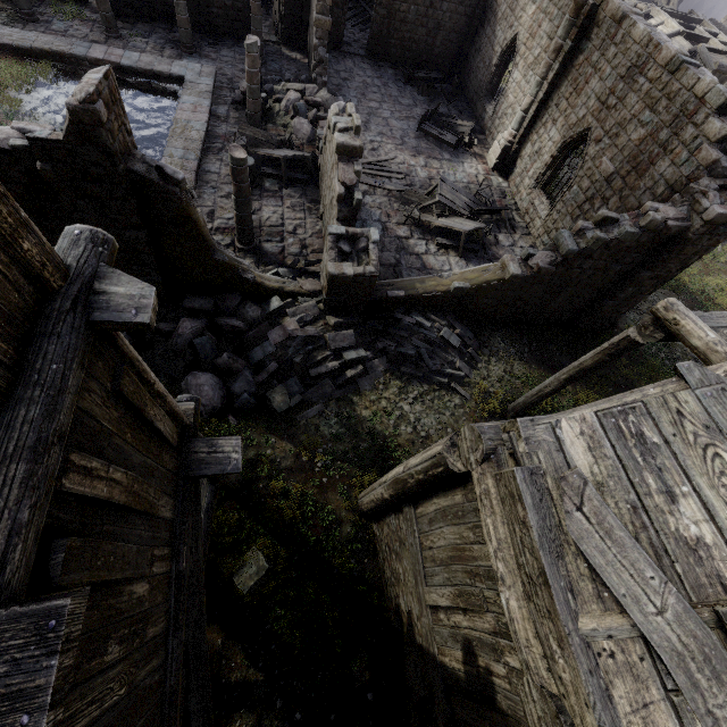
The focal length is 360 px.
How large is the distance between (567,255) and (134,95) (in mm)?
19389

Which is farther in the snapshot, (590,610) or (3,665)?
(590,610)

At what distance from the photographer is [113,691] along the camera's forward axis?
2.39 metres

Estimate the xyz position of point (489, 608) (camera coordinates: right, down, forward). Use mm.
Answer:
(1459, 2846, 4227)

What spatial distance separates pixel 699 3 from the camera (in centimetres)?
7469

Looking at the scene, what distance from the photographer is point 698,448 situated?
3.47 meters

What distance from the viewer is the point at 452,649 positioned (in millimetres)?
4910

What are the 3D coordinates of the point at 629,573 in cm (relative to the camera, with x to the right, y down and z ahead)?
(229, 180, 313)

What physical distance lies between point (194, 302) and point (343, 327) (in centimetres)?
415

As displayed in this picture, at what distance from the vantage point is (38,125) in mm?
6816

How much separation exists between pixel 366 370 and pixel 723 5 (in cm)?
11712

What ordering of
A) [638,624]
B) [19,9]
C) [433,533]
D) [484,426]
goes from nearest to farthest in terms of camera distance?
[638,624], [484,426], [433,533], [19,9]

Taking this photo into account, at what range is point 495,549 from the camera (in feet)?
12.8

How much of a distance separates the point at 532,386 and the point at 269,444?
28.2 ft

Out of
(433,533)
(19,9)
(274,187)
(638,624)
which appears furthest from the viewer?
(19,9)

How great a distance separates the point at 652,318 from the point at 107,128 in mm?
10623

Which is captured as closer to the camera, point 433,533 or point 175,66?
point 433,533

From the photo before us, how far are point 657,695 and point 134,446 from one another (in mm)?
4615

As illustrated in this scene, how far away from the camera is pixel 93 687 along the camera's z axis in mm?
2176

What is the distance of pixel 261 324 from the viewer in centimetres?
1004

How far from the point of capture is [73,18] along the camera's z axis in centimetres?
1806

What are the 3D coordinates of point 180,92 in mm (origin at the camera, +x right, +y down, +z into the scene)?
(-8682, -12822, 17203)

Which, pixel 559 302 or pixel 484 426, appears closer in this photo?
pixel 484 426
